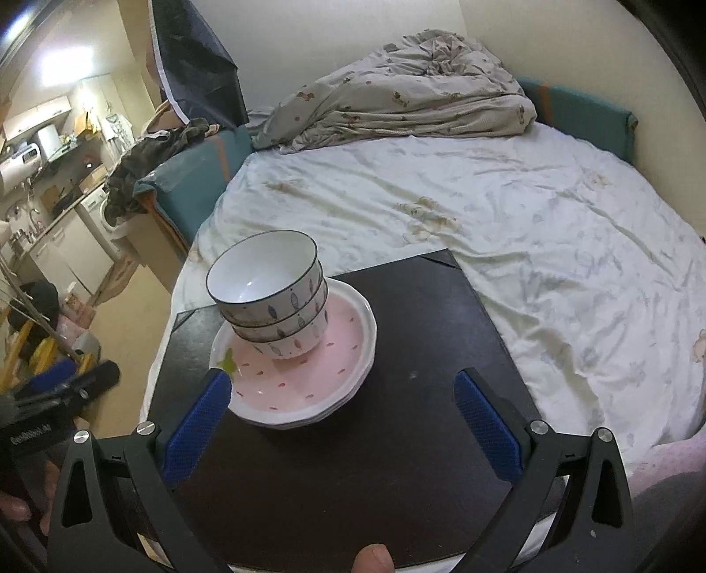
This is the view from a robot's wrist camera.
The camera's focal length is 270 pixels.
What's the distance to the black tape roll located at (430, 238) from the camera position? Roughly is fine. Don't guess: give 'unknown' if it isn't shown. unknown
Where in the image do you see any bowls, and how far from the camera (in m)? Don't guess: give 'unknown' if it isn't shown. (269, 303), 0.22 metres
